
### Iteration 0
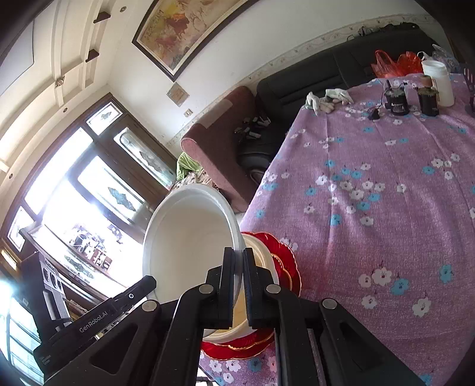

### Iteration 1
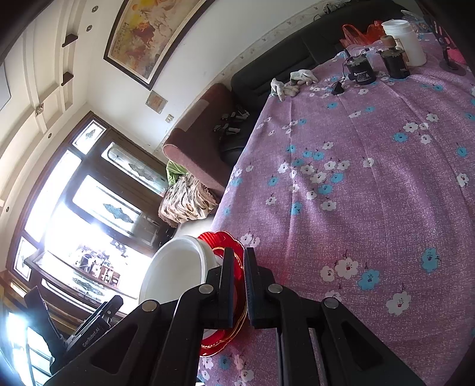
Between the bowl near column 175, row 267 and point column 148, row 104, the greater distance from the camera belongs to point column 148, row 104.
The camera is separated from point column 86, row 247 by 2.18 m.
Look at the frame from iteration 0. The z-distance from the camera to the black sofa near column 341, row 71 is 0.90 m.
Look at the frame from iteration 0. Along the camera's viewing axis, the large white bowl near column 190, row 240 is 0.21 m out.
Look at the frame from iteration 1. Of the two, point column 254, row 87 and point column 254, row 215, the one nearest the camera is point column 254, row 215.
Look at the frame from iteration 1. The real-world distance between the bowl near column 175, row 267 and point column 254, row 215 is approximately 0.17 m.
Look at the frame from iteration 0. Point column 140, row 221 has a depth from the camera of 2.80 m.
